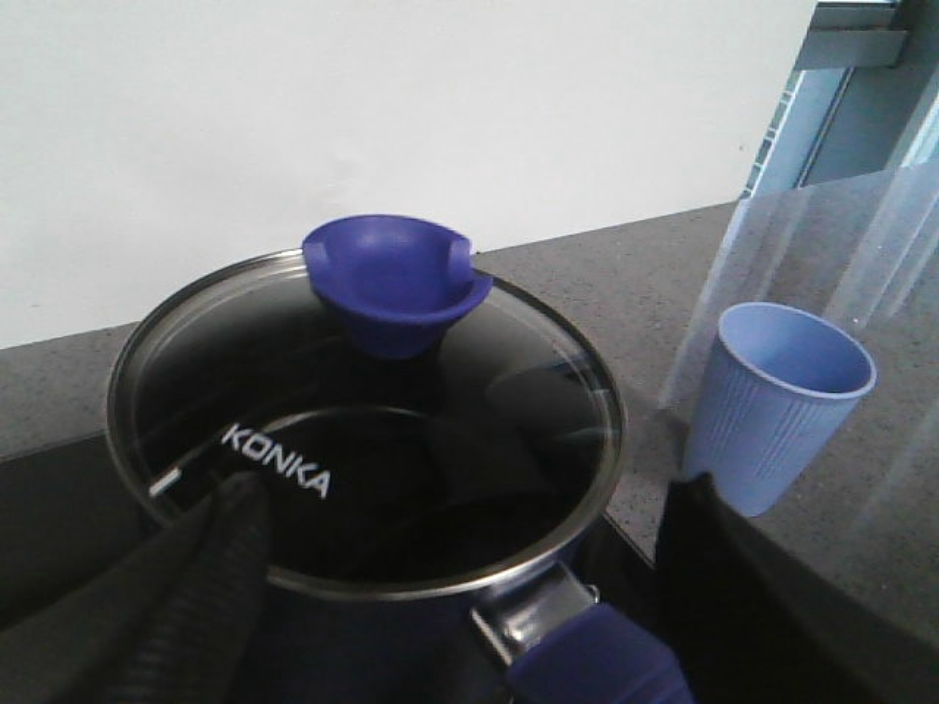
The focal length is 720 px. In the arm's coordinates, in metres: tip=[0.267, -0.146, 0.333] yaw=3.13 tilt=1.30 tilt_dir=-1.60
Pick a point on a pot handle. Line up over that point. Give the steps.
Pot handle: at (587, 669)
Going straight down, the gripper lands: below the picture
Error right in the picture ≈ 0.040 m
Error up in the picture ≈ 0.021 m
Picture right, in the arm's axes = (cos(yaw), sin(yaw)) = (cos(3.13), sin(3.13)) = (-1.000, 0.012)
Picture up, in the arm's axes = (-sin(yaw), cos(yaw)) = (-0.012, -1.000)
Move = error right * picture right + error up * picture up = 0.040 * (-1.000, 0.012) + 0.021 * (-0.012, -1.000) = (-0.040, -0.021) m
Goal = tip + move = (0.267, -0.146) + (-0.040, -0.021) = (0.227, -0.167) m
Distance to move = sqrt((-0.040)^2 + (-0.021)^2) = 0.045 m
Lined up before moving (within 0.02 m)? 0.045 >= 0.02, so no
